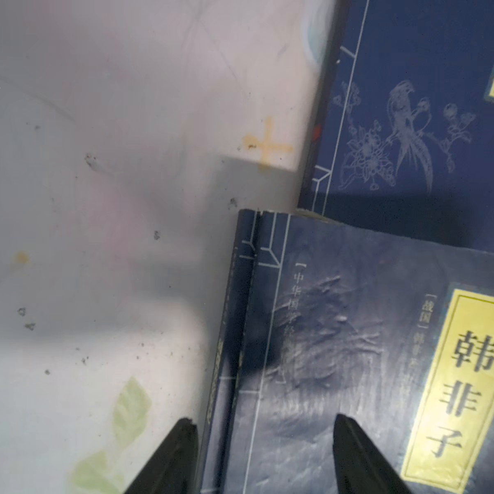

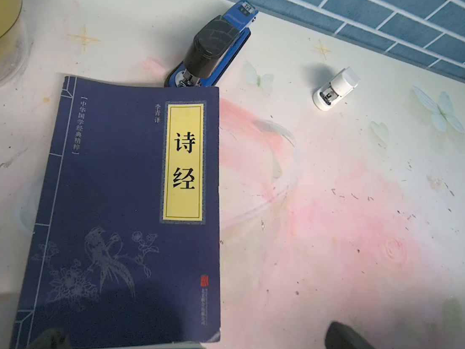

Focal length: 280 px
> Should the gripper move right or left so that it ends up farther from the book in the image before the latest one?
Left.
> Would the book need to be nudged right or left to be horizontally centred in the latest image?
Right.
